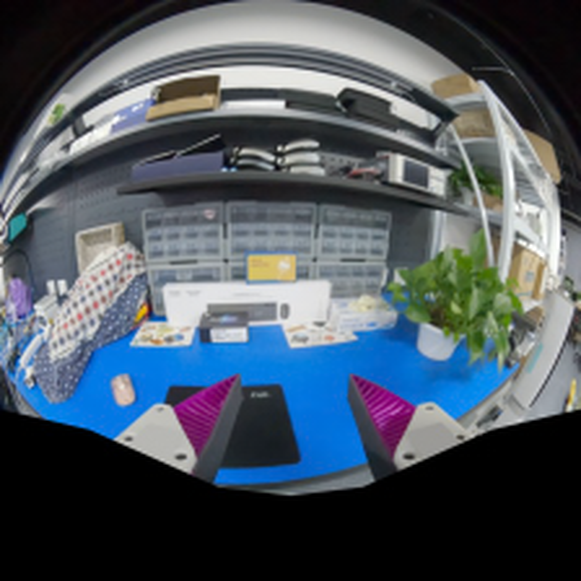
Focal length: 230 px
camera-nearest of the potted green plant at column 462, row 299 and the surface at column 413, row 260	The potted green plant at column 462, row 299
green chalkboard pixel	Can't see any green chalkboard
which nearer the surface at column 156, row 351 or the surface at column 216, row 416	The surface at column 216, row 416
range the surface at column 317, row 281 to the surface at column 317, row 229	17.1 centimeters
